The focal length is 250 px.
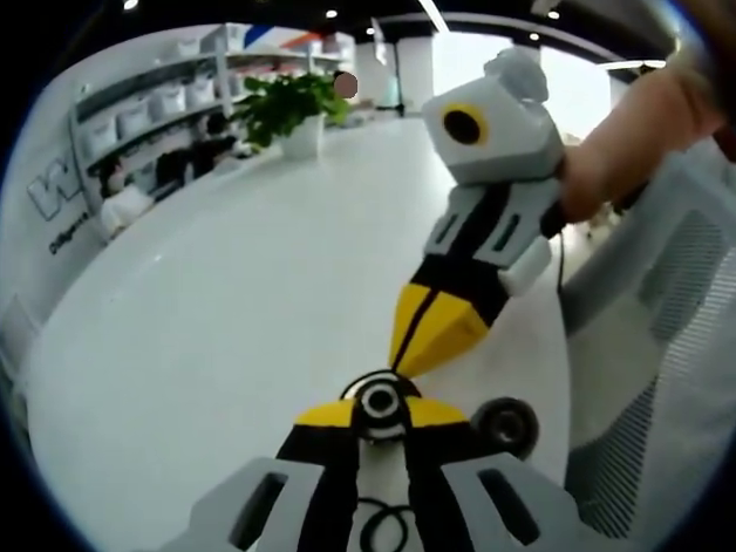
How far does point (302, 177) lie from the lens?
1.679ft

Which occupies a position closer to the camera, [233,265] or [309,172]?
[233,265]

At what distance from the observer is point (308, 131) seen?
0.628 metres

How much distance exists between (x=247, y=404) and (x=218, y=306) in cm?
11.9

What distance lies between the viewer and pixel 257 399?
144 mm

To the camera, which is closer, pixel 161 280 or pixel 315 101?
pixel 161 280

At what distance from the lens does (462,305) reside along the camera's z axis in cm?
10.3

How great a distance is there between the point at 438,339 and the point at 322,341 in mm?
100

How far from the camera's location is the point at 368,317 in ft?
0.631

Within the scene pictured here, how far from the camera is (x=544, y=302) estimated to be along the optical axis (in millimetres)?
179

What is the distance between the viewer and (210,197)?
550 mm

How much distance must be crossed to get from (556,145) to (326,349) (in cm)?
20.0

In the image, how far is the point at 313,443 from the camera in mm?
65

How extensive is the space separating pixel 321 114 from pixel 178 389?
2.437 feet

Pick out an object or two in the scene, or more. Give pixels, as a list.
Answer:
- black ring (367, 375)

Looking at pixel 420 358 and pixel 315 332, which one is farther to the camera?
pixel 315 332

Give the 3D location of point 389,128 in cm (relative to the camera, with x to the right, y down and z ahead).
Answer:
(10.1, -72.8, 106.9)

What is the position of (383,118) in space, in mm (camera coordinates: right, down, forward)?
(106, -1146, 1553)
